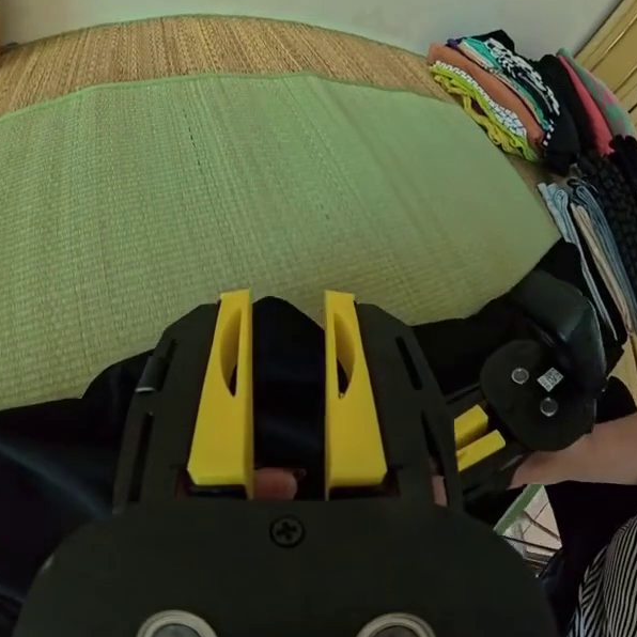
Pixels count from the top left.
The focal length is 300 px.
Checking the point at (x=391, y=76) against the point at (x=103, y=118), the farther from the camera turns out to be the point at (x=391, y=76).
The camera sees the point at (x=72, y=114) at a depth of 287 mm.
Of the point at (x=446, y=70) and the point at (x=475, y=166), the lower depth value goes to the point at (x=475, y=166).
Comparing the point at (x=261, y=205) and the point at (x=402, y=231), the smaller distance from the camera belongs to the point at (x=261, y=205).
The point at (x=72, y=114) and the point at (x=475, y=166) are 791 mm apart.
